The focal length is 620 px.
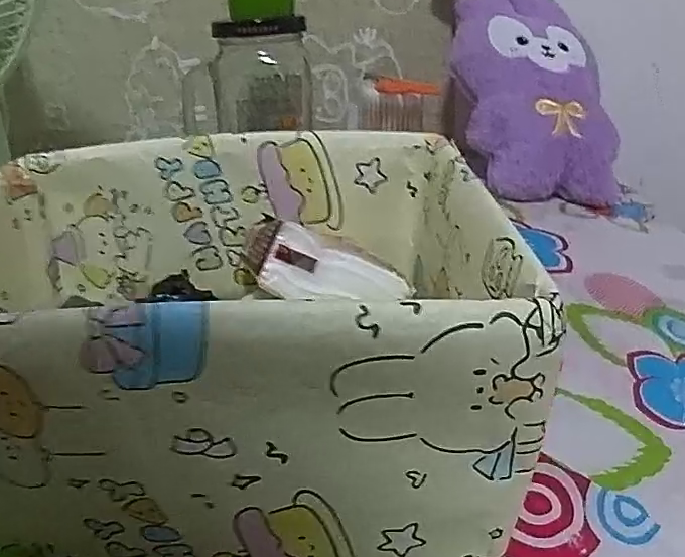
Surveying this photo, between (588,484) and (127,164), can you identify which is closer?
(588,484)

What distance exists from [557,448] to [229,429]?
0.148 meters

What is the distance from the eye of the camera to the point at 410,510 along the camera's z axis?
15.7 centimetres

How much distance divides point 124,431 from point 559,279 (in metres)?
0.295

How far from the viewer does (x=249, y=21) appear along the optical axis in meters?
0.422

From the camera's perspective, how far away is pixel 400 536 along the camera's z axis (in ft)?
0.529

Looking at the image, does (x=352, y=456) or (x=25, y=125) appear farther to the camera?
(x=25, y=125)

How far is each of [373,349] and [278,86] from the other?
0.354 metres

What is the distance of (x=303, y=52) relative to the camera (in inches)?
17.68

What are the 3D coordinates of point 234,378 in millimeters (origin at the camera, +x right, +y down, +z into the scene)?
(-24, 22, 133)

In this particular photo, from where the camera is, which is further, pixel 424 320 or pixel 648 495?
pixel 648 495

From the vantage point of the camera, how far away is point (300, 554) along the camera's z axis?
164 mm

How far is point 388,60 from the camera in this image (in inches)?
22.92

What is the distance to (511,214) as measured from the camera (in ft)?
1.511

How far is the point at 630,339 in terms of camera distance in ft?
1.013

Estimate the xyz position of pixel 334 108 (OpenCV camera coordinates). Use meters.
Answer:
(-0.002, -0.168, 0.598)

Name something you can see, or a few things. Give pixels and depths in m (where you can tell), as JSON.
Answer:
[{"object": "purple plush", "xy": [539, 99], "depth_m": 0.475}, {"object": "glass jar", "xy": [262, 79]}, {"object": "pale green cartoon-print fabric bin", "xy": [207, 431], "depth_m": 0.140}]

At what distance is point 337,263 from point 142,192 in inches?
4.24
